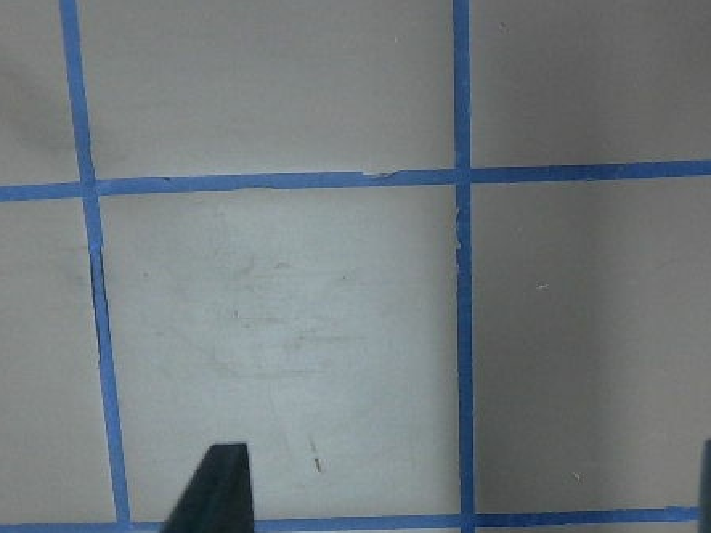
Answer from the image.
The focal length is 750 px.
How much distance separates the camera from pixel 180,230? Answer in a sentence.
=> Pixel 180,230 has a depth from the camera of 493 millimetres.
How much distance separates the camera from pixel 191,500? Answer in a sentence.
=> Pixel 191,500 has a depth from the camera of 123 millimetres.
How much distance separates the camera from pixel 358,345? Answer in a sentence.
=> Pixel 358,345 has a depth from the camera of 495 millimetres.
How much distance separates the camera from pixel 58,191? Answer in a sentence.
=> Pixel 58,191 has a depth from the camera of 495 millimetres.
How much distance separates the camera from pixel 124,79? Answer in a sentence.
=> Pixel 124,79 has a depth from the camera of 479 millimetres.
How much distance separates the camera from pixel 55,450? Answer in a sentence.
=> Pixel 55,450 has a depth from the camera of 527 millimetres.
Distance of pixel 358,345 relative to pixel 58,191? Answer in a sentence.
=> The distance of pixel 58,191 from pixel 358,345 is about 214 millimetres.
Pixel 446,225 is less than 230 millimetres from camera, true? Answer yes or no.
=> No.
